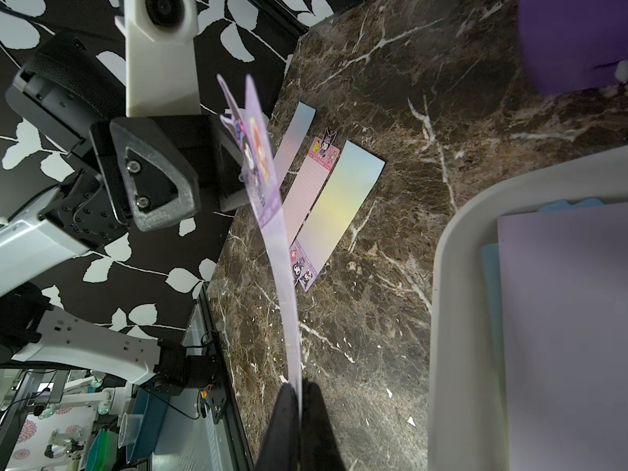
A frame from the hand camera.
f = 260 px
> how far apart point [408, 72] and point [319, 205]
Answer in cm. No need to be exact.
It comes to 20 centimetres.
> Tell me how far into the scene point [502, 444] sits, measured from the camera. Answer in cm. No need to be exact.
Estimated at 20 centimetres.
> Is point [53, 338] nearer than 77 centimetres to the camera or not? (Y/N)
Y.
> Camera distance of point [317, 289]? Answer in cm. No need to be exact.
About 38 centimetres.
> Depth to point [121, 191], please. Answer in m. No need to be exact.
It's 0.18 metres away.
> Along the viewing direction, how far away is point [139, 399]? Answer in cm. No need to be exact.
Roughly 80 centimetres.
